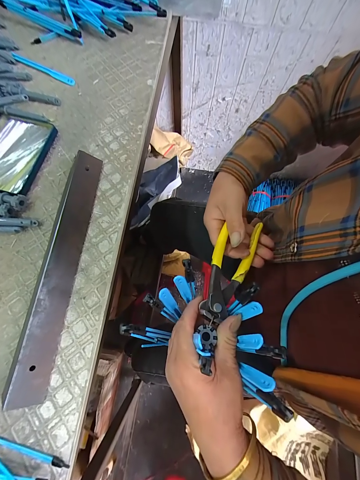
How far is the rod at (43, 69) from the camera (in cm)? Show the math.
Opposite edges: (11, 54), (75, 84)
True span parallel to the image plane ≈ 12.8 cm
Apparent span = √((75 - 11)² + (84 - 54)²) = 71 px
Focal length ≈ 200 px
Distance = focal length · true span / apparent span = 200 · 12.8 / 71 = 36.1 cm
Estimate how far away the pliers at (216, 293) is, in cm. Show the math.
Opposite edges: (261, 223), (211, 325)
True span parallel to the image plane ≈ 14.5 cm
Apparent span = √((261 - 211)² + (325 - 223)²) = 114 px
Distance = focal length · true span / apparent span = 200 · 14.5 / 114 = 25.4 cm
